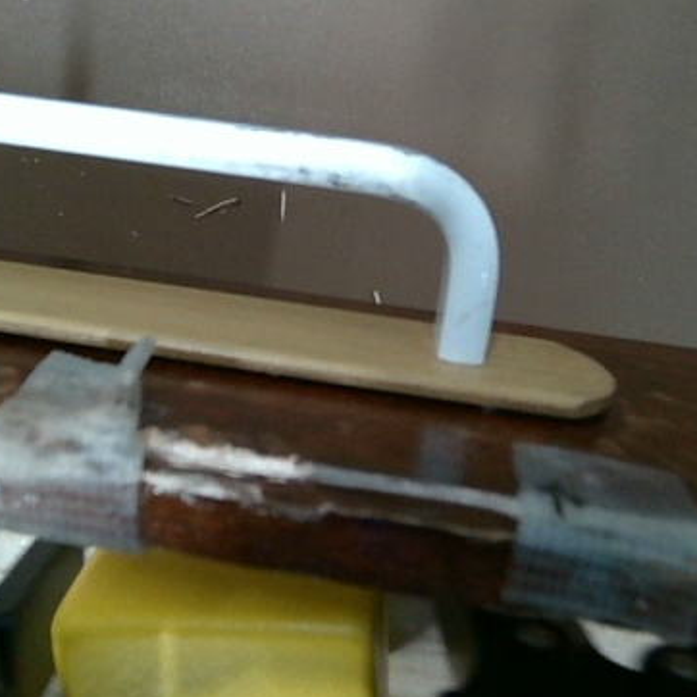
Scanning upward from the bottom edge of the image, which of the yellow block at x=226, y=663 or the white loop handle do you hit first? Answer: the yellow block
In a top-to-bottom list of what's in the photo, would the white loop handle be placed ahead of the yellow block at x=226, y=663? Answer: yes
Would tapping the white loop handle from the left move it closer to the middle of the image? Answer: yes
